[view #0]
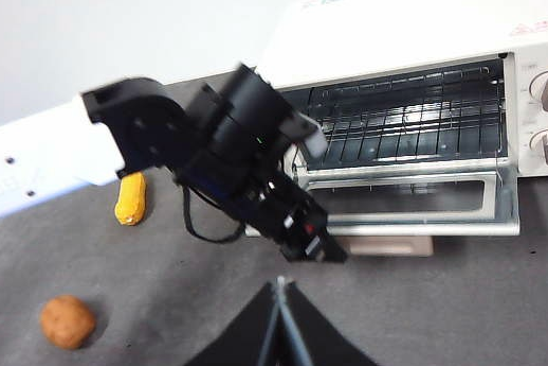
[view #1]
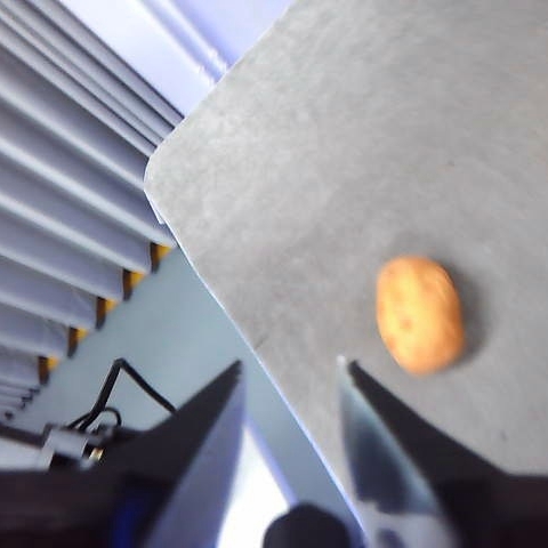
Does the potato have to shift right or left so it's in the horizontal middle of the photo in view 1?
Left
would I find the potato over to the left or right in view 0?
Left
